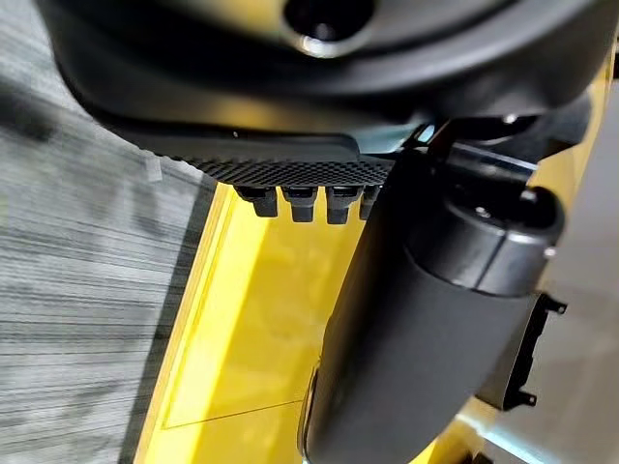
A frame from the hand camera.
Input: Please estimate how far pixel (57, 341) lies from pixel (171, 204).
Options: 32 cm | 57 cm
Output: 32 cm
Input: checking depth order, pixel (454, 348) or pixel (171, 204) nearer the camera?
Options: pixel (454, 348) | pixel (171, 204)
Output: pixel (454, 348)
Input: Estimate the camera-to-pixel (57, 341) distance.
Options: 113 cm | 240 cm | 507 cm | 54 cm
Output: 54 cm
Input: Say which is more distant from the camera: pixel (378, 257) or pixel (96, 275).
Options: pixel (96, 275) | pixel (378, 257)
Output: pixel (96, 275)
